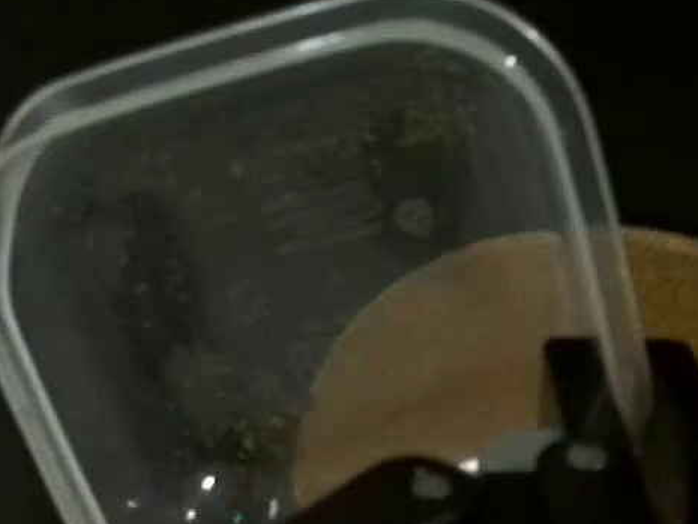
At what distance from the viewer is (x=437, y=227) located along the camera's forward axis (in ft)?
0.641

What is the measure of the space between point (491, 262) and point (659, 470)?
60mm

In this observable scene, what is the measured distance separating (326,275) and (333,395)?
2.5cm

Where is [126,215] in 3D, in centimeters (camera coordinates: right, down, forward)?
(-4.0, -0.8, 20.2)

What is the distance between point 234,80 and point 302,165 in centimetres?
1.9

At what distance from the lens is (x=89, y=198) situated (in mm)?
201

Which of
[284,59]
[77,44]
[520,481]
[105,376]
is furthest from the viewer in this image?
[77,44]

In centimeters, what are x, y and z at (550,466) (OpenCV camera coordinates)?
(2.3, 2.3, 12.5)

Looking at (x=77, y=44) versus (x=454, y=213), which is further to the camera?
(x=77, y=44)

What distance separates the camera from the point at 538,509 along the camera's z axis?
4.68 inches

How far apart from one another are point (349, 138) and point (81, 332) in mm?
63

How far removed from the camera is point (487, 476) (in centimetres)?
12.9

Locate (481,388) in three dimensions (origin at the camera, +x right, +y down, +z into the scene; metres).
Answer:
(0.025, 0.024, 0.205)

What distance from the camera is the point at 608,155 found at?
0.867 feet

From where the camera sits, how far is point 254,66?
7.52 inches

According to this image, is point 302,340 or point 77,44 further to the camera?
point 77,44

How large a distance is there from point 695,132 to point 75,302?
14.6 centimetres

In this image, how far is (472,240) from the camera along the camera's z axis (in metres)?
0.195

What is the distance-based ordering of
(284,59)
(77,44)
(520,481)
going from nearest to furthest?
(520,481) → (284,59) → (77,44)

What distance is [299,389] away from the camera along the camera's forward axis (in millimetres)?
211

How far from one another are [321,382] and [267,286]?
0.071 feet

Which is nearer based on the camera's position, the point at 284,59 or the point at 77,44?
the point at 284,59

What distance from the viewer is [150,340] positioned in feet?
0.687
